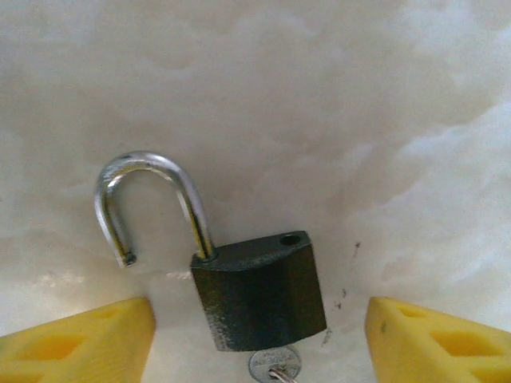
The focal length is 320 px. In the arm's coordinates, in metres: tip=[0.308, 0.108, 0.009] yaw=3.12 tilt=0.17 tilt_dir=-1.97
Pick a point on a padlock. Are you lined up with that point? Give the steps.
Padlock: pixel (259, 299)
Where the gripper would land: (257, 313)
Offset right in the picture: about 0.000 m
Offset up in the picture: about 0.012 m
Picture right, in the arm's axes = (cos(yaw), sin(yaw)) = (cos(3.12), sin(3.12)) = (-1.000, 0.022)
Picture up, in the arm's axes = (-sin(yaw), cos(yaw)) = (-0.022, -1.000)
Move = offset right * picture right + offset up * picture up = 0.000 * (-1.000, 0.022) + 0.012 * (-0.022, -1.000) = (0.000, -0.012) m
New position = tip + move = (0.308, 0.108) + (0.000, -0.012) = (0.308, 0.096) m
Distance to move = sqrt(0.000^2 + (-0.012)^2) = 0.012 m
Lined up (within 0.02 m)? 0.012 < 0.02, so yes
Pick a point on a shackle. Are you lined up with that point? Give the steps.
Shackle: pixel (144, 159)
Where the gripper would land: (257, 313)
Offset right in the picture: about -0.029 m
Offset up in the picture: about 0.047 m
Picture right, in the arm's axes = (cos(yaw), sin(yaw)) = (cos(3.12), sin(3.12)) = (-1.000, 0.022)
Picture up, in the arm's axes = (-sin(yaw), cos(yaw)) = (-0.022, -1.000)
Move = offset right * picture right + offset up * picture up = -0.029 * (-1.000, 0.022) + 0.047 * (-0.022, -1.000) = (0.028, -0.048) m
New position = tip + move = (0.308, 0.108) + (0.028, -0.048) = (0.336, 0.060) m
Distance to move = sqrt(0.028^2 + (-0.048)^2) = 0.056 m
Lined up (within 0.02 m)? 0.056 >= 0.02, so no
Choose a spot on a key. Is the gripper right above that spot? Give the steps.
Key: pixel (274, 365)
Where the gripper would land: (257, 313)
Offset right in the picture: about 0.005 m
Offset up in the picture: about -0.023 m
Picture right, in the arm's axes = (cos(yaw), sin(yaw)) = (cos(3.12), sin(3.12)) = (-1.000, 0.022)
Picture up, in the arm's axes = (-sin(yaw), cos(yaw)) = (-0.022, -1.000)
Move = offset right * picture right + offset up * picture up = 0.005 * (-1.000, 0.022) + (-0.023) * (-0.022, -1.000) = (-0.004, 0.023) m
New position = tip + move = (0.308, 0.108) + (-0.004, 0.023) = (0.304, 0.131) m
Distance to move = sqrt((-0.004)^2 + 0.023^2) = 0.023 m
Lined up (within 0.02 m)? 0.023 >= 0.02, so no
